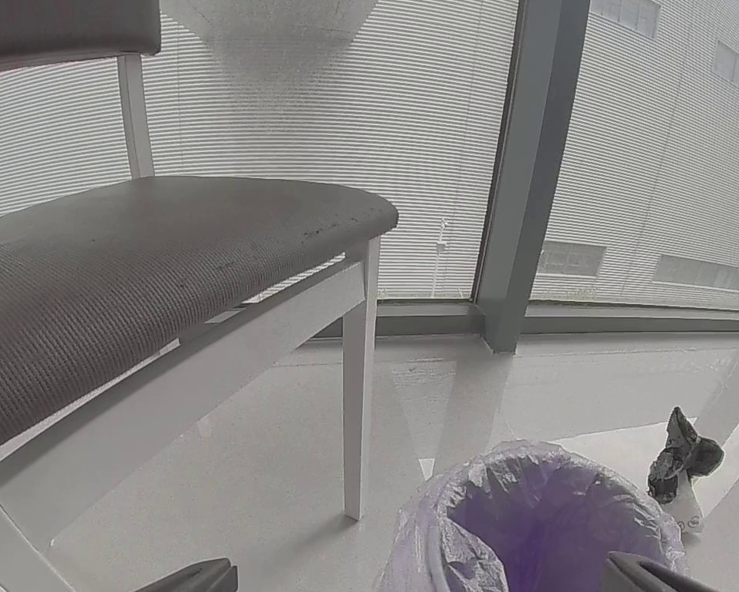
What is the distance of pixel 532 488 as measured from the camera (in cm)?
35.2

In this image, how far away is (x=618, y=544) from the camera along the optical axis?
0.29 metres

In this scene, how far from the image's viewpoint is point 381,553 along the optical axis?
0.48m

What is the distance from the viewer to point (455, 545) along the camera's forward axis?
0.847ft

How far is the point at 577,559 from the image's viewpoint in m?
0.32

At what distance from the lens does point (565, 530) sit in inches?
13.38

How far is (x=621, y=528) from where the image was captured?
0.966 ft
